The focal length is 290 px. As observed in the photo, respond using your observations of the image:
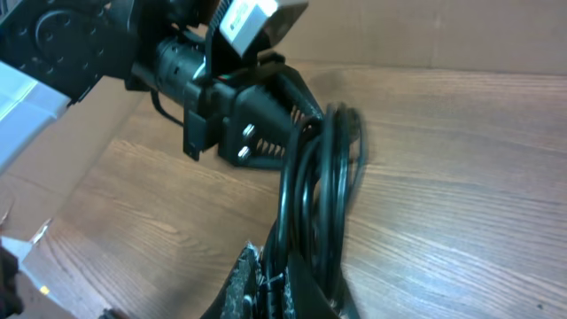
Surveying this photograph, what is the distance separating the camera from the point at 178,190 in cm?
72.6

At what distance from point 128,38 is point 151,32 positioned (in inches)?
0.86

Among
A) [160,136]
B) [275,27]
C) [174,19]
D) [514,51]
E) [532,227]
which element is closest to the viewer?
[275,27]

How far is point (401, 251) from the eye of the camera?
477mm

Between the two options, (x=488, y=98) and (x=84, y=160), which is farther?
(x=84, y=160)

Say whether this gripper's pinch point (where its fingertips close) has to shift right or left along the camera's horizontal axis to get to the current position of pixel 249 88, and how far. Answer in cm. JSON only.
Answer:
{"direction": "left", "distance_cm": 2.1}

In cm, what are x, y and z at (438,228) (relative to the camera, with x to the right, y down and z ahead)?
(26.2, 11.6, 47.4)

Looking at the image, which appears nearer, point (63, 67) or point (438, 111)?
point (63, 67)

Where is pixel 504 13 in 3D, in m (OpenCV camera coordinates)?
(0.379, -0.245, 0.482)

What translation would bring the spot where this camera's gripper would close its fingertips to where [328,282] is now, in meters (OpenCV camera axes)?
(0.017, 0.010, 0.009)

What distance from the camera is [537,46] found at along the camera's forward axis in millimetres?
502

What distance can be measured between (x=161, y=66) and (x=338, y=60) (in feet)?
1.96

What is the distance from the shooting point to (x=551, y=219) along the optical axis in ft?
1.40

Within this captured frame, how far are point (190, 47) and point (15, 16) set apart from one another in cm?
10.3

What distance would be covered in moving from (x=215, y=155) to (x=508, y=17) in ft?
2.15

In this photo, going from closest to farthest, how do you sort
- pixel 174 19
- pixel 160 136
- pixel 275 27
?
pixel 275 27
pixel 174 19
pixel 160 136

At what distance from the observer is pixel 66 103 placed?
0.21 meters

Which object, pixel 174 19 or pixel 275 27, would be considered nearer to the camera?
pixel 275 27

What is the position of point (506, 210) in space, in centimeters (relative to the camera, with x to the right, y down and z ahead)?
(35.8, 8.3, 45.1)

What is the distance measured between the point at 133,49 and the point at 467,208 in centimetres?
52.0

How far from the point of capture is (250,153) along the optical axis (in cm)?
21.3

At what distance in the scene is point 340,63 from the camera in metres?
0.74

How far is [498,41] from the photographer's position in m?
0.52

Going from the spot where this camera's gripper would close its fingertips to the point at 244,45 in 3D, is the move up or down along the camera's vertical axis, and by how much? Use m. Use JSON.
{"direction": "up", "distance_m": 0.107}

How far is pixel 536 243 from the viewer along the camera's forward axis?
0.42 metres

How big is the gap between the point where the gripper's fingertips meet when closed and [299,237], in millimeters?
12

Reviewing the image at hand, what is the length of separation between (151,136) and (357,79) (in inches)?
24.45
